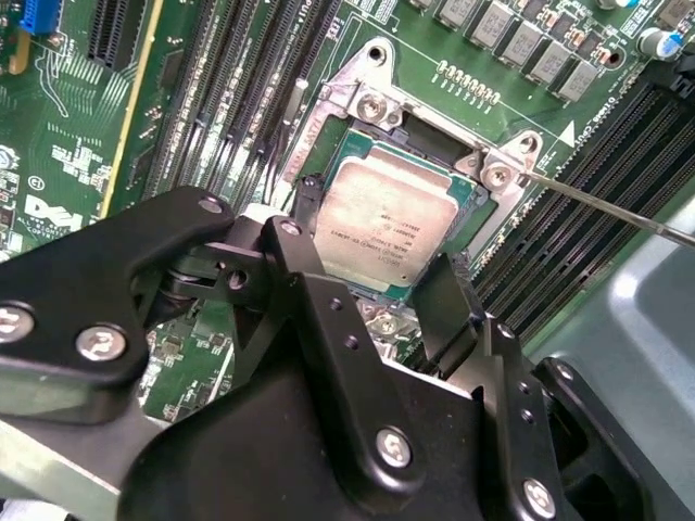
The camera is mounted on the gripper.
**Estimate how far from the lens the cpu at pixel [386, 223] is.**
5.7 in

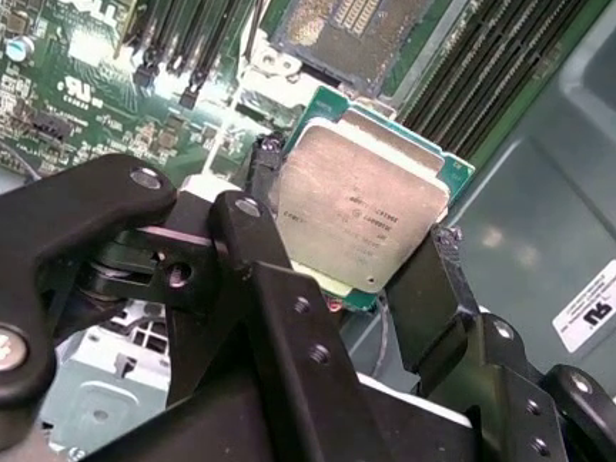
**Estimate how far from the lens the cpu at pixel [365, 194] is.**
5.7 in

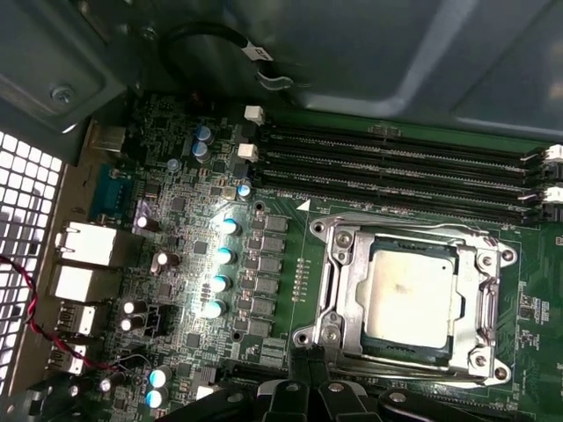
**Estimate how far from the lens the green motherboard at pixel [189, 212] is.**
7.3 in

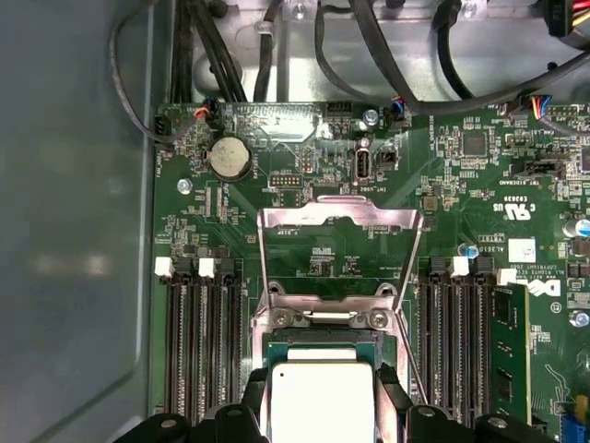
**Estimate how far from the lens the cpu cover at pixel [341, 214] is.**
5.3 in

